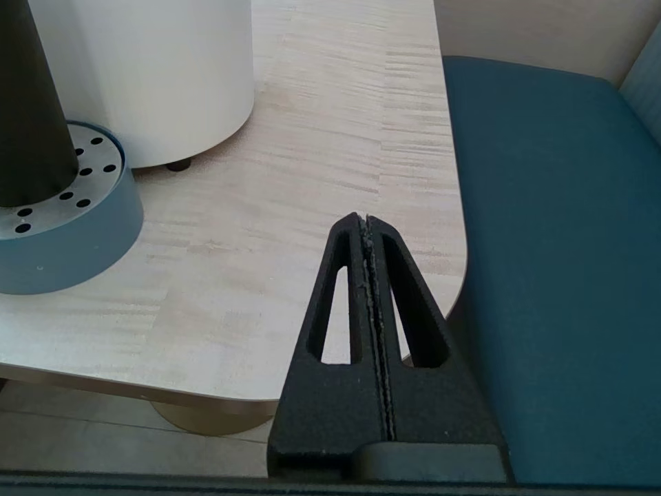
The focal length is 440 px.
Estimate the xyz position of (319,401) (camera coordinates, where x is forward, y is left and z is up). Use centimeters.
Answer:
(7.4, 0.2, -2.6)

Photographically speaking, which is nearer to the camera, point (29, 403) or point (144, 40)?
point (144, 40)

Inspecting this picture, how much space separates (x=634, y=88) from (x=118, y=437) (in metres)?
1.514

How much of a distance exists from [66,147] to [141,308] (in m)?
0.108

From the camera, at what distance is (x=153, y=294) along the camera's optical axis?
10.86 inches

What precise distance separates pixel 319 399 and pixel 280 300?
0.208 meters

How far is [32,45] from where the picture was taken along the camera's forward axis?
8.47 inches

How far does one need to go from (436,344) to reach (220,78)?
0.300 m

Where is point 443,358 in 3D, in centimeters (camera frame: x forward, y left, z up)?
(8.5, -2.2, -2.1)

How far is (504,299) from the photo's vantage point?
25.44 inches

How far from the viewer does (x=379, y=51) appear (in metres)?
0.539

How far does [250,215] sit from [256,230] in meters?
0.017

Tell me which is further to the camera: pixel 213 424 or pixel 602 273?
pixel 213 424

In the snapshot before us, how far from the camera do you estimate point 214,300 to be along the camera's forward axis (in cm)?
27.7

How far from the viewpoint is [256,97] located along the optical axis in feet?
1.462

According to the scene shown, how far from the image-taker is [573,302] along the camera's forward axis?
0.651 metres

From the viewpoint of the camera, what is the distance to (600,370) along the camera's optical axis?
57.6 centimetres

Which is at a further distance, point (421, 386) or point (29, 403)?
point (29, 403)

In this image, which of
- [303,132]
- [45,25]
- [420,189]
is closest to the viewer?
[45,25]

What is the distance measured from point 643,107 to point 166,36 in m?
1.220

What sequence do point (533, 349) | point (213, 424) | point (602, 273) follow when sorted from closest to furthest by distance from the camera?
point (533, 349)
point (602, 273)
point (213, 424)

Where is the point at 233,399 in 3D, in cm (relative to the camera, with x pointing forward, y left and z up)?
(23.5, 5.3, -8.2)

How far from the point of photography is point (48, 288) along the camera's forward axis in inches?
10.51
